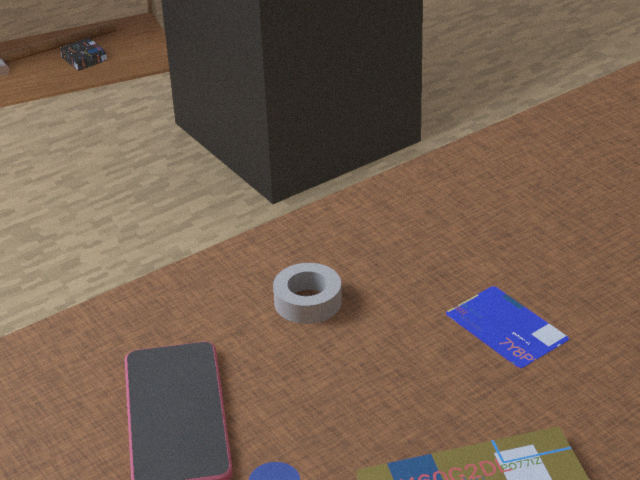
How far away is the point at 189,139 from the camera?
9.163 ft

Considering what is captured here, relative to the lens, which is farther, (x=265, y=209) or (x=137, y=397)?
(x=265, y=209)

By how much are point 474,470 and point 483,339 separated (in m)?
0.147

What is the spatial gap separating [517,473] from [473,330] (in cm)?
16.1

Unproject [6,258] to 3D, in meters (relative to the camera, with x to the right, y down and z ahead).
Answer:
(-0.580, 0.034, 2.487)

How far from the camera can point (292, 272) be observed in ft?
3.589

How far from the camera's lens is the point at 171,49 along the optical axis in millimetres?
2713

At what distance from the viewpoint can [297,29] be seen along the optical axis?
2.412 meters

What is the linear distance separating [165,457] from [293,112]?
1606 mm

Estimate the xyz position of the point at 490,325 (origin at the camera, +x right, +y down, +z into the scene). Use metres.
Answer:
(0.135, 0.067, 1.061)

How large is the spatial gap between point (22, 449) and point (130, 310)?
16.5cm

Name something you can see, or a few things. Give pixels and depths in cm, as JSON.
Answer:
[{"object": "phone", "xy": [176, 414], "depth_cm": 98.2}]

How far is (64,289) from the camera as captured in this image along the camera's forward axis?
2408 mm

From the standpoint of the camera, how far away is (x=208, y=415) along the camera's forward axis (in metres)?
0.980

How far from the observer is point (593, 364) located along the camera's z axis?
3.354 feet

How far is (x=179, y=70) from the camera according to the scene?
271.9cm

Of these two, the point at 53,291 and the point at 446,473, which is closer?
the point at 446,473

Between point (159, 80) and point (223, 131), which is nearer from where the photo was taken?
point (223, 131)
